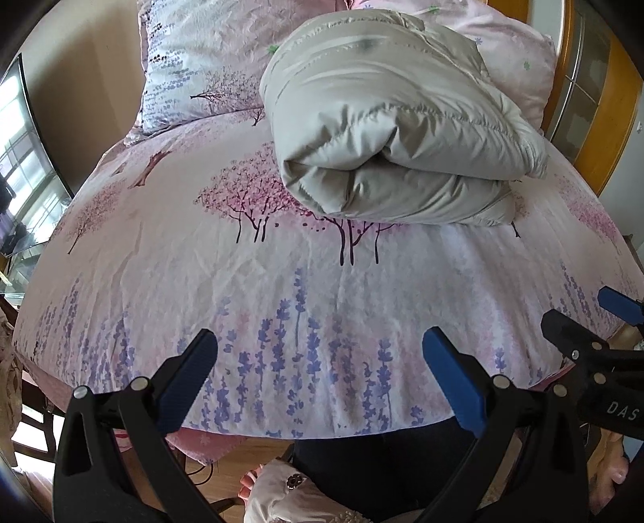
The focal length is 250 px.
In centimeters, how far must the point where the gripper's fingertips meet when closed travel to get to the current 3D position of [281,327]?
4.1

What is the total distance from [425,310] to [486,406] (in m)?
0.113

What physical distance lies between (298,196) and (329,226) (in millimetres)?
60

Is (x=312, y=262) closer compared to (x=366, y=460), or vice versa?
(x=312, y=262)

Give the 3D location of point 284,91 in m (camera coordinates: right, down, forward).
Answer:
(-0.027, -0.126, 0.148)

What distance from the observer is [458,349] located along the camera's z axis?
0.478 feet

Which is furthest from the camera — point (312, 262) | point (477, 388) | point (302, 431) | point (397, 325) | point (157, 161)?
point (157, 161)

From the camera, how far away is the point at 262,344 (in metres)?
0.153

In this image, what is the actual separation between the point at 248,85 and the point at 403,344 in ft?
1.536

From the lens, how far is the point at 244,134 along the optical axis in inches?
13.07

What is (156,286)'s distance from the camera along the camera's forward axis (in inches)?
7.00

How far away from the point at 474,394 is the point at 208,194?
27.8 centimetres

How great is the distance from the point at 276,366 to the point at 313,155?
0.130m

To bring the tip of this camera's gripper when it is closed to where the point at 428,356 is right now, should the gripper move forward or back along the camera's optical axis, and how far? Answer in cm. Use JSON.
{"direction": "back", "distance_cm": 3.0}

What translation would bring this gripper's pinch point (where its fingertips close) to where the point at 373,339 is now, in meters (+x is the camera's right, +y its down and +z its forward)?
(0.035, 0.016, 0.024)

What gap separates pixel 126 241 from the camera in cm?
21.0

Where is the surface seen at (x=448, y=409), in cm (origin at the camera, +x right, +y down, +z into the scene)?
(8.2, 9.4, 12.3)

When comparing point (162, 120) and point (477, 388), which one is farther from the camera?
point (162, 120)

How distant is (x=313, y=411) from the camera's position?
5.05 inches

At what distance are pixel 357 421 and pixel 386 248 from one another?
13.4cm

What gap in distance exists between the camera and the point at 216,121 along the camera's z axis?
376mm

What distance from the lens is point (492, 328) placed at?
15.2 centimetres

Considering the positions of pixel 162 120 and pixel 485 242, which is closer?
pixel 485 242

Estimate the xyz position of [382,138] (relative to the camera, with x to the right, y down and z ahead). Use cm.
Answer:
(3.3, -6.6, 11.7)

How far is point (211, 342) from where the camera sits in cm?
10.1

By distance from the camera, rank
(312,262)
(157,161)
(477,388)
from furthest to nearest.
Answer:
(157,161)
(312,262)
(477,388)

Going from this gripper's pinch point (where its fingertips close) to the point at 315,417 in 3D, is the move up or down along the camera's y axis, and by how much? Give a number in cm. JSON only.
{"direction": "down", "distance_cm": 5.7}
